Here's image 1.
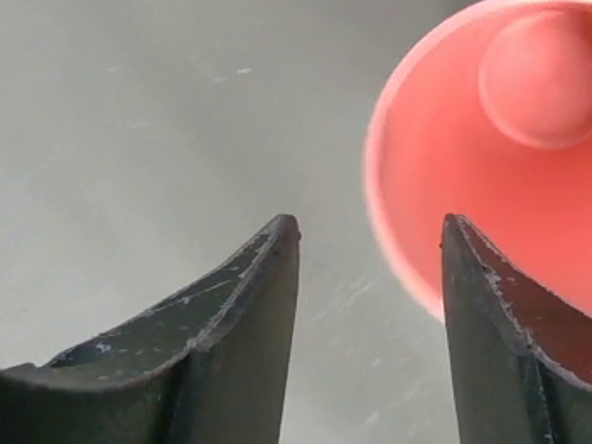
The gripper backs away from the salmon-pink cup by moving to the left.
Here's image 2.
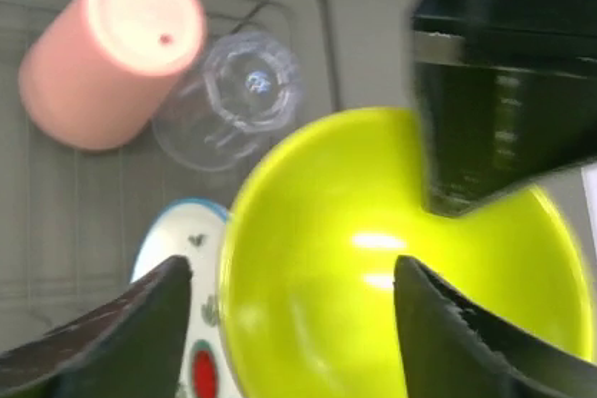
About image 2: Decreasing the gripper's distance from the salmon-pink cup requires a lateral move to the left.
